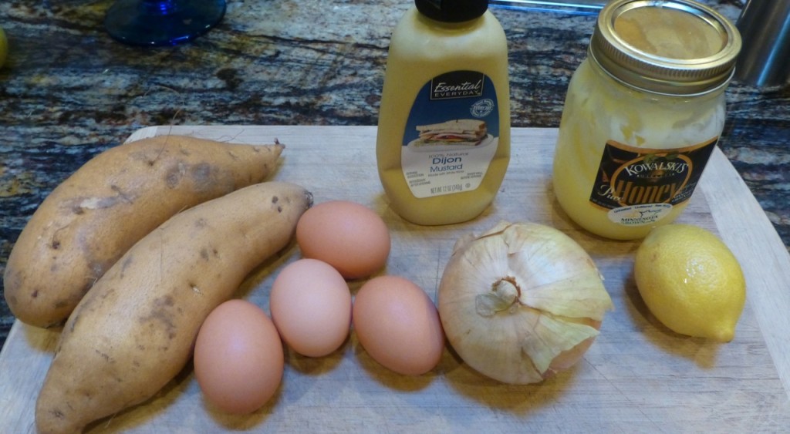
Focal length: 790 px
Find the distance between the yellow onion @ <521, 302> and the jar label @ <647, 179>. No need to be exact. 119 millimeters
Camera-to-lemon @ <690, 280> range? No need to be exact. Estimated at 433 millimeters.
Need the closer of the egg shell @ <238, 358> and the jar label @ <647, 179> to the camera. Should be the egg shell.
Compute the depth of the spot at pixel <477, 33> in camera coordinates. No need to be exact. Looks like 438 millimeters.
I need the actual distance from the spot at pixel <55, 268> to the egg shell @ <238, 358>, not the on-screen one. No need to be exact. My estimate is 118 millimeters.
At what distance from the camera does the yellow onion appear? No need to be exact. It's roughly 406 millimeters from the lens.
